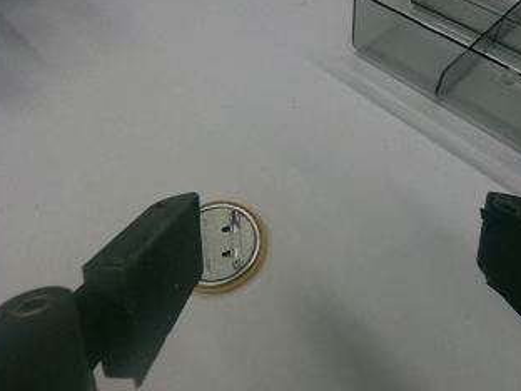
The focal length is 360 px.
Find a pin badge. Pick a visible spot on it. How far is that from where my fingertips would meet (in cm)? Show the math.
Where the fingertips would meet: pixel (335, 211), depth ≈ 11.2 cm
Pin badge: pixel (231, 244), depth ≈ 16.6 cm
Forward = object depth - fingertip depth = 16.6 - 11.2 = 5.4 cm
Right of the fingertips ≈ -4.3 cm
Down from the fingertips ≈ 1.8 cm
Total distance = sqrt(forward^2 + right^2 + down^2) = sqrt(5.4^2 + (-4.3)^2 + 1.8^2) = 7.1 cm
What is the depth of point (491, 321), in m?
0.147
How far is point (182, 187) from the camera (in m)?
0.184
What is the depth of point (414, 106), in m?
0.207
